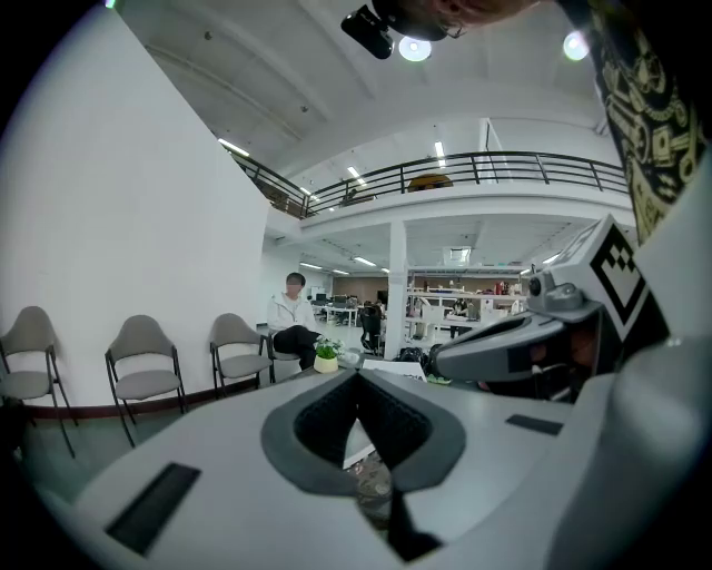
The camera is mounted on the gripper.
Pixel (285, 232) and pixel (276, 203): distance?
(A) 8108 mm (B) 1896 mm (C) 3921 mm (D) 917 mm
D
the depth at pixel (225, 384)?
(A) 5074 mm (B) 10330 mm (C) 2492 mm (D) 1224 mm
D
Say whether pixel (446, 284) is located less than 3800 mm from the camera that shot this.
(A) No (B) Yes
A
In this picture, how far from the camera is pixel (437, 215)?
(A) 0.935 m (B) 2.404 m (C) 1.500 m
B
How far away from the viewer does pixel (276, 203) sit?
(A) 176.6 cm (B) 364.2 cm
B
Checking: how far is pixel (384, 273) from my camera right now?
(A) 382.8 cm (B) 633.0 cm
B
